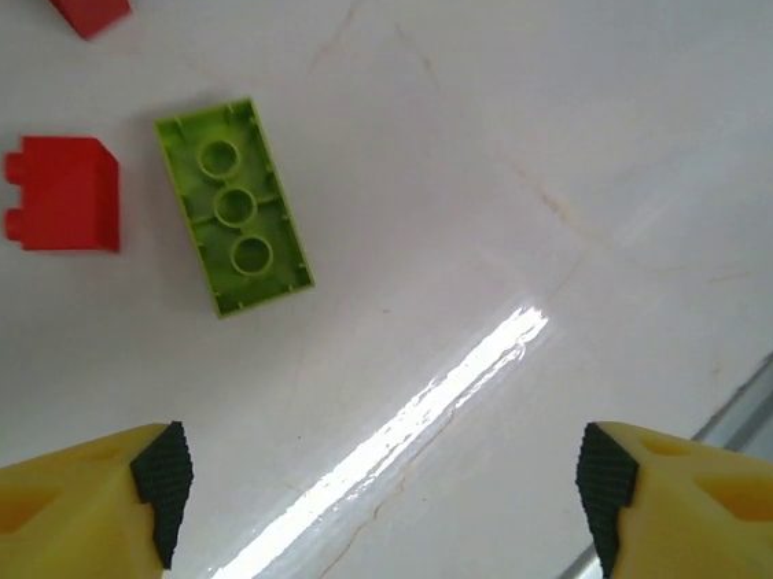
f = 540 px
**Question:** Is the gap between the gripper fingertips and the small red brick near [63, 195] larger than 3 inches, measured in a straight line?
**Answer:** Yes

**Question:** In image coordinates, is the upside-down lime brick near [235, 206] located right or left of the small red brick near [63, 195]?
**Answer:** Right

